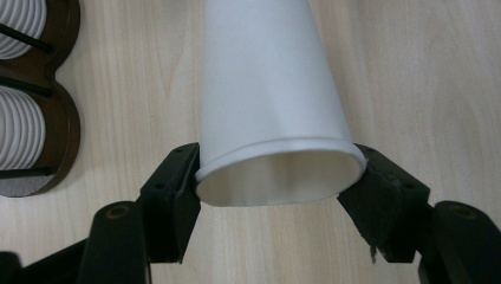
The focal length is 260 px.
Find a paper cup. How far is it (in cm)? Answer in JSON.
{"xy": [254, 130], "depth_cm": 6.5}
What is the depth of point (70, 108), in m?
0.212
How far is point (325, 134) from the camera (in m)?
0.066
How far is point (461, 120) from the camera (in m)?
0.168
